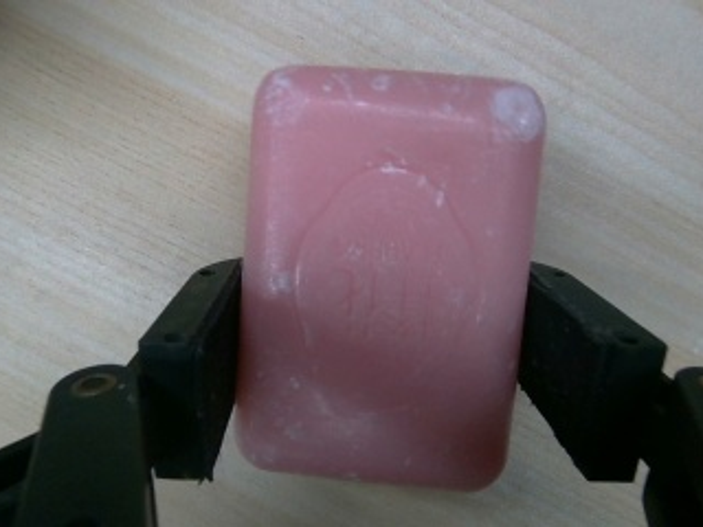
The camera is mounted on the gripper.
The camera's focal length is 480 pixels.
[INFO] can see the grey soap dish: No
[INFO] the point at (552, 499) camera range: 4.7 in
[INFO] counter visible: Yes
